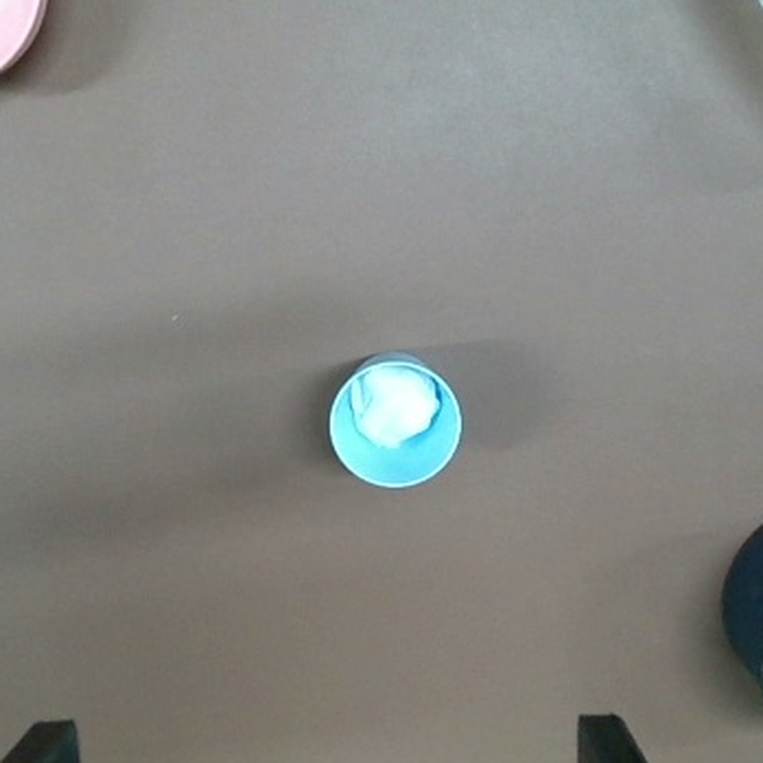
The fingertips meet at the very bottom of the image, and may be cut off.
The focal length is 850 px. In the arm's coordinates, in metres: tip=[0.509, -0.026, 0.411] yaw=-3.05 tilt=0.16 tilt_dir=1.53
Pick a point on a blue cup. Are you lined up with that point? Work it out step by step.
Blue cup: at (409, 462)
Where the gripper would land: (377, 343)
Gap right in the image ≈ 0.020 m
Gap up in the image ≈ -0.070 m
Image right, in the arm's axes = (cos(yaw), sin(yaw)) = (cos(-3.05), sin(-3.05)) = (-0.996, -0.091)
Image up, in the arm's axes = (-sin(yaw), cos(yaw)) = (0.091, -0.996)
Move = gap right * image right + gap up * image up = 0.020 * (-0.996, -0.091) + (-0.070) * (0.091, -0.996) = (-0.026, 0.068) m
Goal = tip + move = (0.509, -0.026) + (-0.026, 0.068) = (0.483, 0.042) m
Length of the move = sqrt((-0.026)^2 + 0.068^2) = 0.073 m
Lined up (within 0.02 m)? 0.073 >= 0.02, so no
